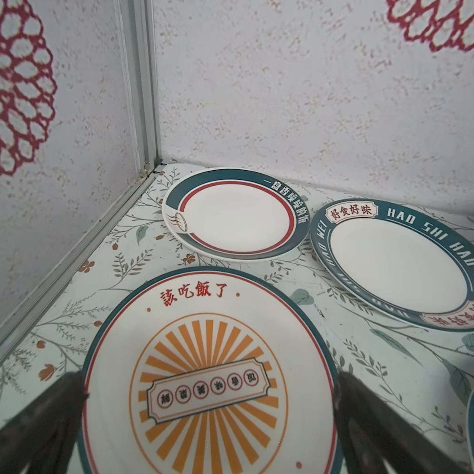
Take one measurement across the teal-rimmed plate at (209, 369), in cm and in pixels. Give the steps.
Physical size ≈ 18.1 cm
Edge pixels: (83, 370), (336, 370)
Size in pixels = 336 − 83 = 253 px
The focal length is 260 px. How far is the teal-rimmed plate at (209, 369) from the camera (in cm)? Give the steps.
Distance = focal length × physical size / size in pixels = 260 × 18.1 / 253 = 18.6 cm
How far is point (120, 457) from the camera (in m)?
0.16
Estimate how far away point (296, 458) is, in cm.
16.2
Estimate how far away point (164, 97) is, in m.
0.43
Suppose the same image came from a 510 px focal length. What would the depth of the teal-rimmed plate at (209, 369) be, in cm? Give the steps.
Distance = focal length × physical size / size in pixels = 510 × 18.1 / 253 = 36.5 cm
